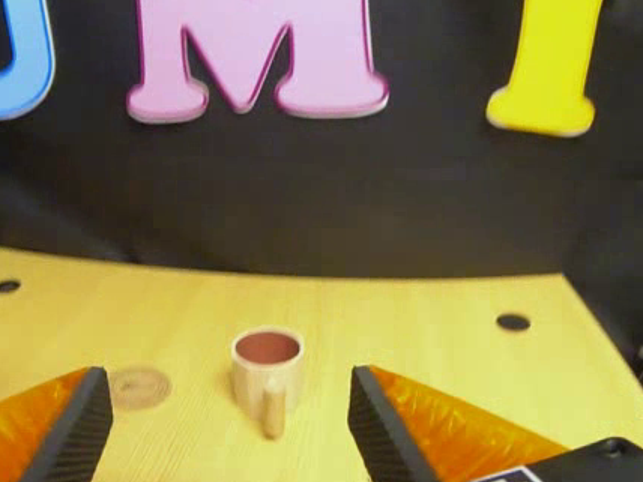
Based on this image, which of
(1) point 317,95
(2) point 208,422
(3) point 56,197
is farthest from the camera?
(3) point 56,197

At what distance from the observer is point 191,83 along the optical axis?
0.603m

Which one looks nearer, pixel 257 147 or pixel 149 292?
pixel 257 147

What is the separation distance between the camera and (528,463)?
0.310 feet

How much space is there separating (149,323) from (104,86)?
16.61 inches

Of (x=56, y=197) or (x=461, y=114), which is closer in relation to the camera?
(x=461, y=114)

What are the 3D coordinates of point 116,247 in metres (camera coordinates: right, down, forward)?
(-0.379, 0.022, 0.845)

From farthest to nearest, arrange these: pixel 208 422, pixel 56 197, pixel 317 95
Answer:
pixel 56 197 > pixel 317 95 > pixel 208 422

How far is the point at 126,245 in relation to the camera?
839 millimetres

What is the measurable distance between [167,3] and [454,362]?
2.195ft

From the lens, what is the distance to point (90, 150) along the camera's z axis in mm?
672

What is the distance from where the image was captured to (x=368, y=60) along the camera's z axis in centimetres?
59.1

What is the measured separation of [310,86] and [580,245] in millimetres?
548

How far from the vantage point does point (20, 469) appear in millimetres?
83

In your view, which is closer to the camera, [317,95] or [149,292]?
[317,95]

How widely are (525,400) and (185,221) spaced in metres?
0.591

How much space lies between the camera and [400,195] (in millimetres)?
708

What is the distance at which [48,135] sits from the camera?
2.149ft

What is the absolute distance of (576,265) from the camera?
78.0 cm

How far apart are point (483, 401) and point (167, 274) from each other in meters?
0.611

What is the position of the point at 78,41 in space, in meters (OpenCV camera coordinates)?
(-0.340, -0.316, 0.565)

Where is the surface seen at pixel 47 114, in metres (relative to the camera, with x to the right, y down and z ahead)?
(-0.421, -0.212, 0.633)

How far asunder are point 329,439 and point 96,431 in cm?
43.1
